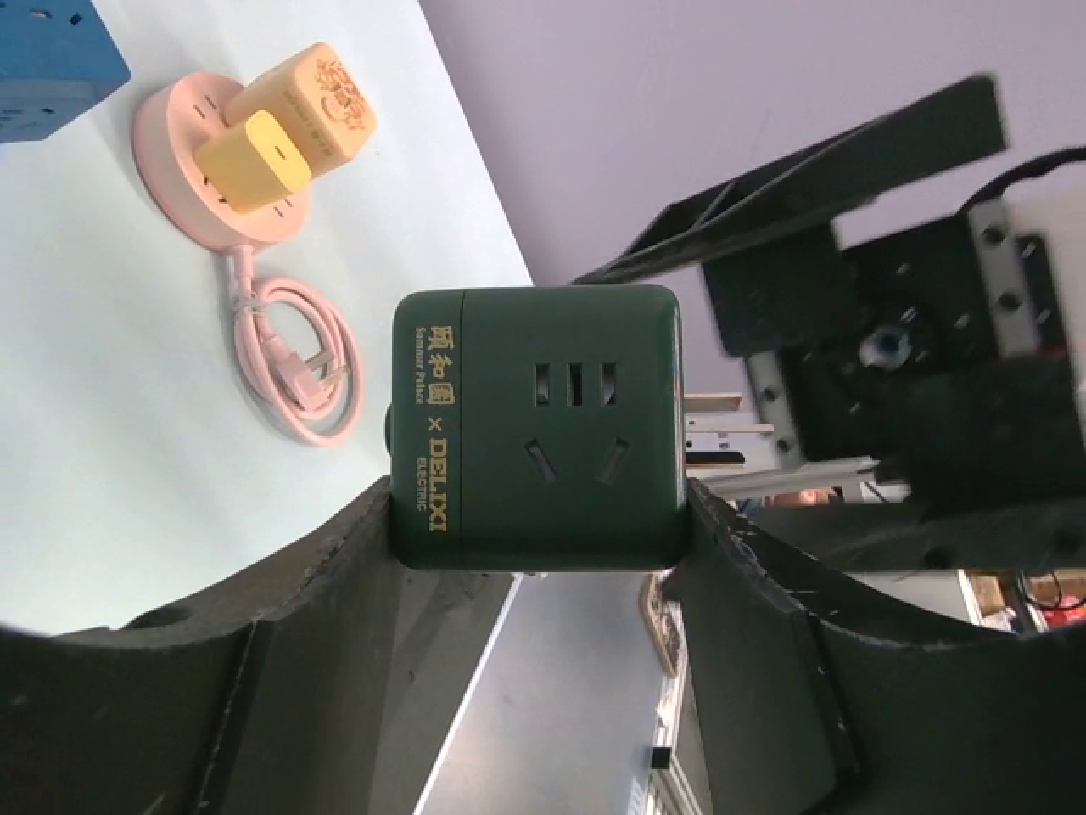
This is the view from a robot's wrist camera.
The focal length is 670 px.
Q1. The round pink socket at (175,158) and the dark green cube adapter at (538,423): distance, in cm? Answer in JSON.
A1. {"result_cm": 33.3}

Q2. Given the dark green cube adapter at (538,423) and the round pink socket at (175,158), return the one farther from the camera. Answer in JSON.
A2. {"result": "round pink socket"}

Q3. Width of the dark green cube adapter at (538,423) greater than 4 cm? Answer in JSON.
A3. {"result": true}

